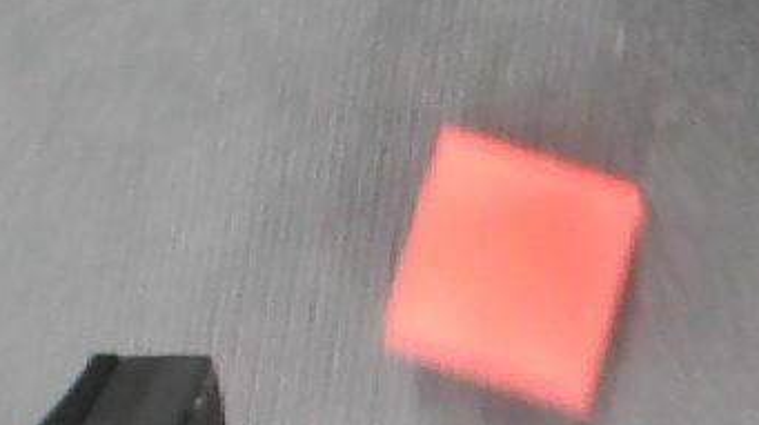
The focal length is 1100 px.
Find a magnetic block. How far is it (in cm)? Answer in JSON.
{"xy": [517, 254], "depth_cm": 17.7}
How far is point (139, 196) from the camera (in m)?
0.217
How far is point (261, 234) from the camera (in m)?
0.215
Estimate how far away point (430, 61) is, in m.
0.213
